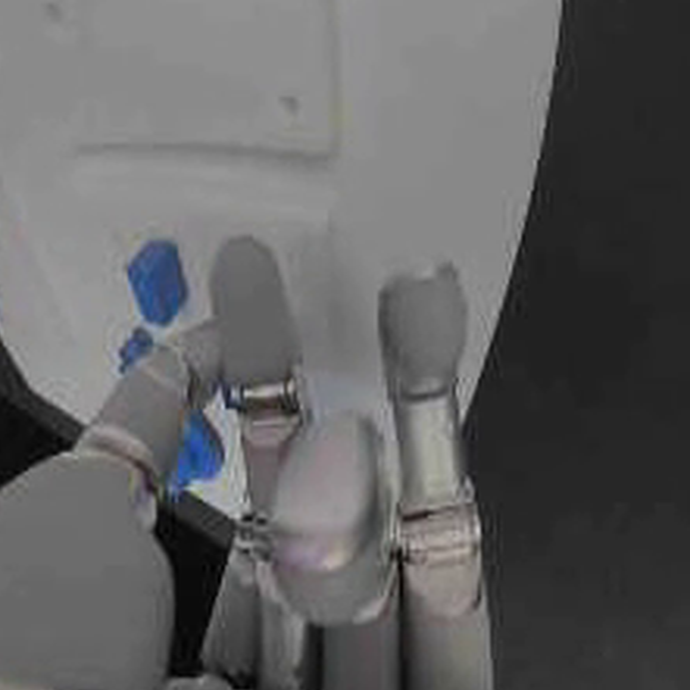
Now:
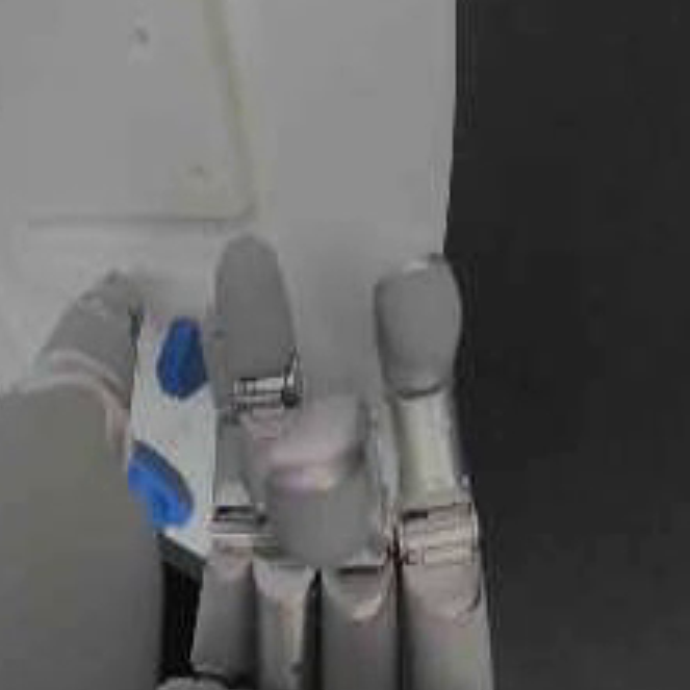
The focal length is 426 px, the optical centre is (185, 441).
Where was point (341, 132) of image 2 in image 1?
[441, 87]
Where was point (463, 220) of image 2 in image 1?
[547, 191]
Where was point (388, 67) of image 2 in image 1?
[495, 32]
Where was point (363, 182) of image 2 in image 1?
[457, 140]
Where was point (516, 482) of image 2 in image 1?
[564, 455]
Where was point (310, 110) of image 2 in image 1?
[412, 61]
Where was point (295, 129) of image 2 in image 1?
[394, 77]
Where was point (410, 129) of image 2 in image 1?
[509, 95]
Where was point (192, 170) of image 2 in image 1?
[283, 103]
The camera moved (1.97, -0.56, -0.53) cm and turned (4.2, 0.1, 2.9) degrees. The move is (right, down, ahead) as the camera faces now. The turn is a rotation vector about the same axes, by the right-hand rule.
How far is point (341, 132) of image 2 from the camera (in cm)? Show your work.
Match in image 1: (441, 87)
Lens distortion: too large to triangulate
Depth by eye ~ 8.4 cm
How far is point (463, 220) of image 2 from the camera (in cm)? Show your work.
Match in image 1: (547, 191)
Lens distortion: too large to triangulate
Depth by eye ~ 8.3 cm
